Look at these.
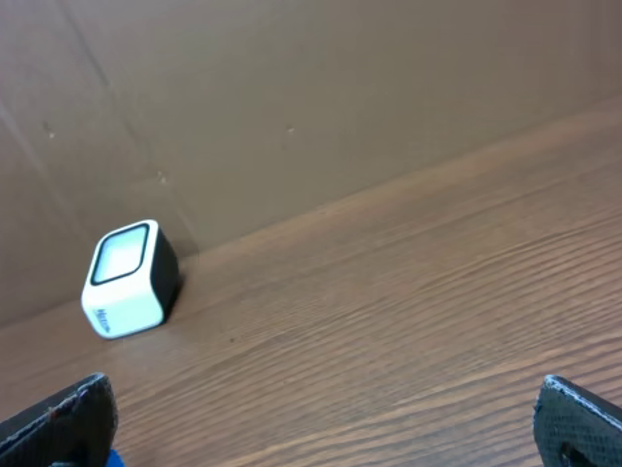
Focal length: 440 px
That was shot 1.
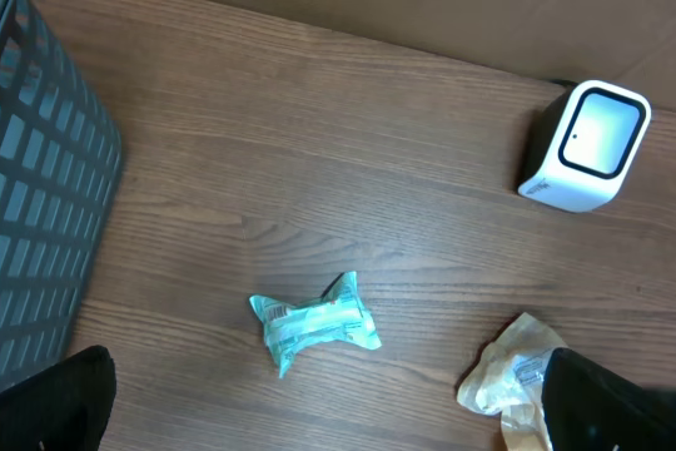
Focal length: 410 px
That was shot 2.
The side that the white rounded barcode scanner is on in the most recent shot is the right.
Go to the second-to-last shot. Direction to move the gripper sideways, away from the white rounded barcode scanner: right.
